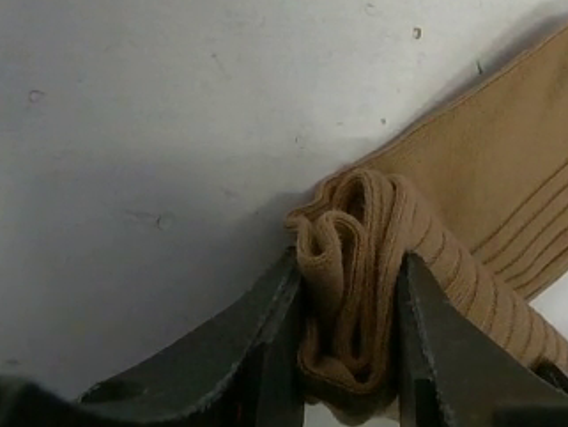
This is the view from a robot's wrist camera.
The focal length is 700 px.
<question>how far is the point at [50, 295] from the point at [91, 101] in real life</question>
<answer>About 3.6 centimetres.</answer>
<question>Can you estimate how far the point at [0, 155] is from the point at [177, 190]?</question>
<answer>About 3.3 centimetres.</answer>
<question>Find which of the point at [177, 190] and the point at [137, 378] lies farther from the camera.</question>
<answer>The point at [177, 190].</answer>
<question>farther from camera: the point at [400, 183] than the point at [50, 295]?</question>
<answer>Yes.</answer>
